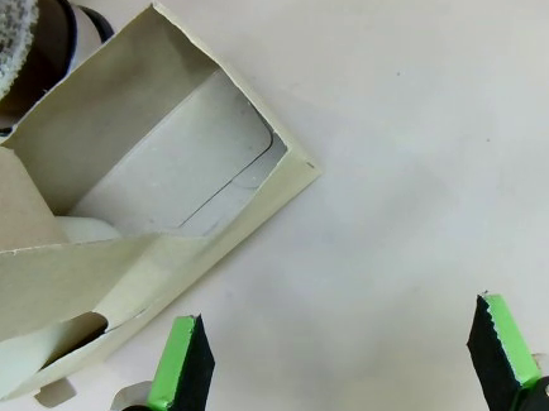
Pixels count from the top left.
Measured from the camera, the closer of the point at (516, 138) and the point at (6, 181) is the point at (6, 181).
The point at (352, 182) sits 238 mm from the camera.
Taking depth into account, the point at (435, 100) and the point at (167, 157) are 154 mm apart.
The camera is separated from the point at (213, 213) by 254 mm.
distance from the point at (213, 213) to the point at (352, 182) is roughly 78 mm
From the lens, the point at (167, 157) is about 262 mm away.
